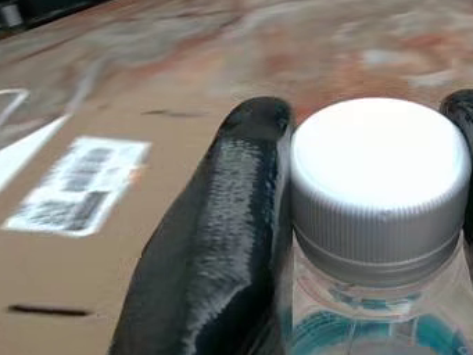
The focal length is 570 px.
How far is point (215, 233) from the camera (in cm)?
6.2
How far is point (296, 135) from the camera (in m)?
0.087
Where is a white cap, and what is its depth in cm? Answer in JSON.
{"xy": [379, 162], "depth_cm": 8.0}
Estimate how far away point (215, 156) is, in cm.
7.4
